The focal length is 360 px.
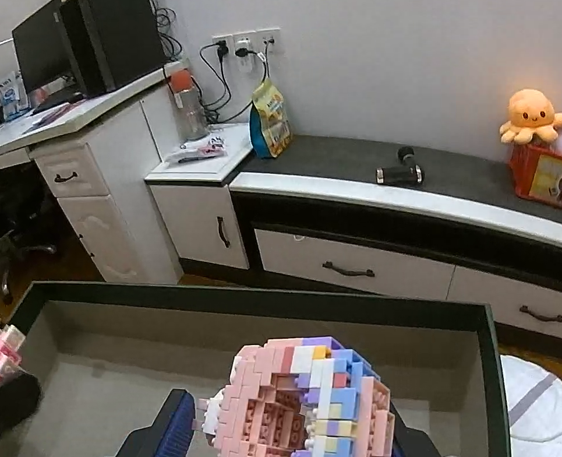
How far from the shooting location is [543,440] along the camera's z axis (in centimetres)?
12.9

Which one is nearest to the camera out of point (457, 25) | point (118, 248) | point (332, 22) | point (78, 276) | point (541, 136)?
point (541, 136)

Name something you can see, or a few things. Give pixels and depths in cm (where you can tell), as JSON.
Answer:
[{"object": "desk", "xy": [73, 141], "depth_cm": 87.4}, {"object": "pastel brick donut", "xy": [306, 433]}, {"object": "low cabinet", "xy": [428, 235], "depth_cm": 84.4}, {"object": "tray", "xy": [260, 299], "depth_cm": 17.4}]

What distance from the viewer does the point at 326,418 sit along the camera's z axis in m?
0.08

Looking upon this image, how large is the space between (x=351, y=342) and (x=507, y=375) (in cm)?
10.4

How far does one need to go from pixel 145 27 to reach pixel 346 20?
645mm

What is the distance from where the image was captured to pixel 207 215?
1.12 m

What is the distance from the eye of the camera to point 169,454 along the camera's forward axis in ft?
0.26

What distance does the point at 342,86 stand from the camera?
1.09 metres

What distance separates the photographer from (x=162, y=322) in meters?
0.20

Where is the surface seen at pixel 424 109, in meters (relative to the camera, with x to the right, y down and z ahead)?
(0.437, -0.390, 1.022)

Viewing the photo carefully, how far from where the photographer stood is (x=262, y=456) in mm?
79

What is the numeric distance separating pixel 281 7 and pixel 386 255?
82.8cm

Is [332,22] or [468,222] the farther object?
[332,22]

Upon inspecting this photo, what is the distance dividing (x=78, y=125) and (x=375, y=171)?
821mm

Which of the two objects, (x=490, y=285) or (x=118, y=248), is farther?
(x=118, y=248)

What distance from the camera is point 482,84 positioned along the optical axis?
0.89m

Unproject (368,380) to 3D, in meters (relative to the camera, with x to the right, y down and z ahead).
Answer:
(0.023, 0.038, 0.084)
